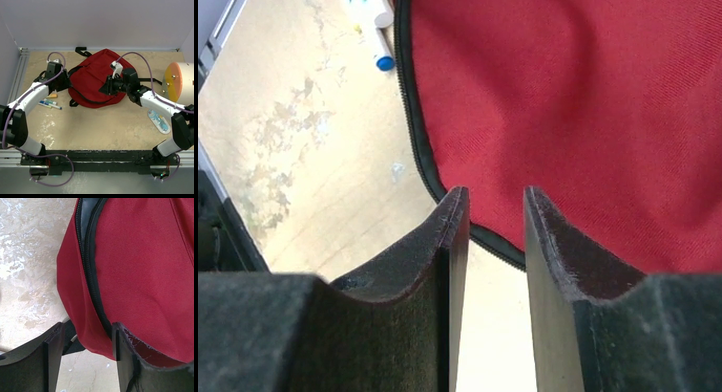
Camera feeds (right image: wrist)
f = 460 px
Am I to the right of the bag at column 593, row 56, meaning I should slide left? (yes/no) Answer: no
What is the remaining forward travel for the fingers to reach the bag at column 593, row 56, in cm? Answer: About 10.9 cm.
